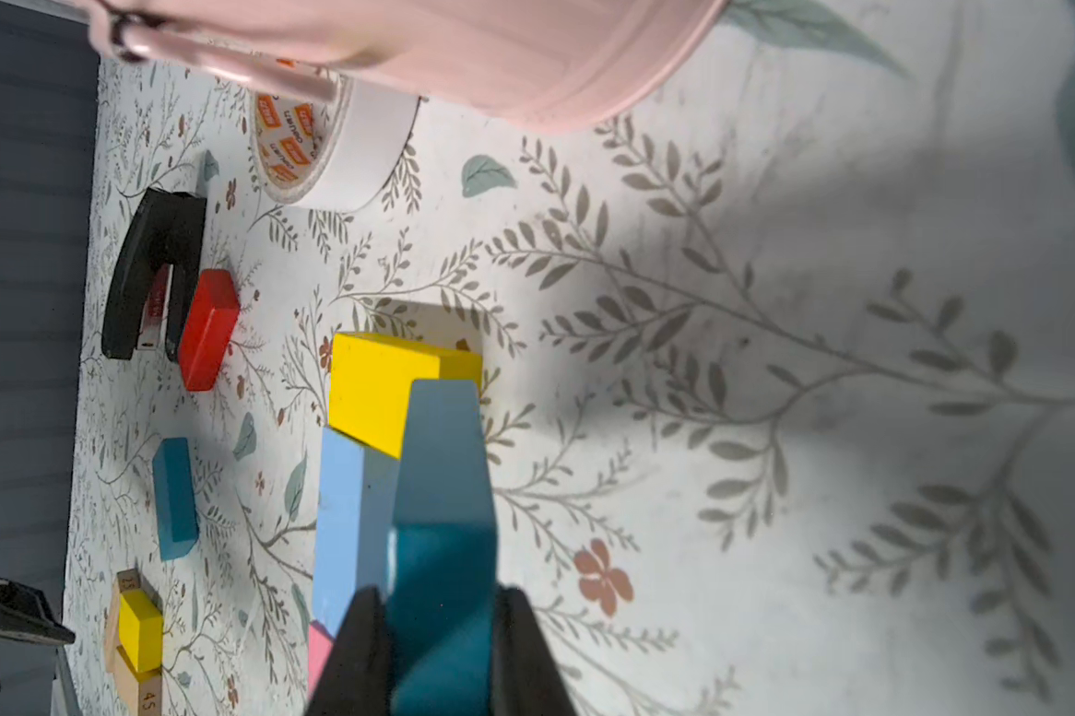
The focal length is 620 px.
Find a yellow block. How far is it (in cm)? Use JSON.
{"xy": [377, 366], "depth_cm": 18.7}
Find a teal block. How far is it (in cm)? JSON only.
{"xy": [445, 512], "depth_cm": 8.4}
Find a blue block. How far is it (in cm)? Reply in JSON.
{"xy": [174, 493], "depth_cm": 36.6}
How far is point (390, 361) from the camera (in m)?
0.183
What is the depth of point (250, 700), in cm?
28.8
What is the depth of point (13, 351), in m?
0.753
